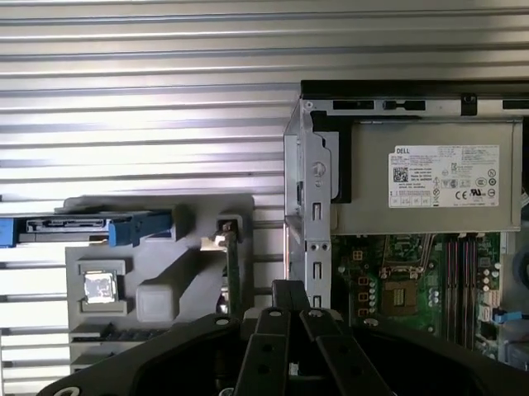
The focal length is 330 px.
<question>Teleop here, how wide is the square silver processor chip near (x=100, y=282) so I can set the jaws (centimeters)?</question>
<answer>Approximately 3.5cm.</answer>
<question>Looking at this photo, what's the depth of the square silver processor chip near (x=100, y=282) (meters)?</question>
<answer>Approximately 0.362m.</answer>
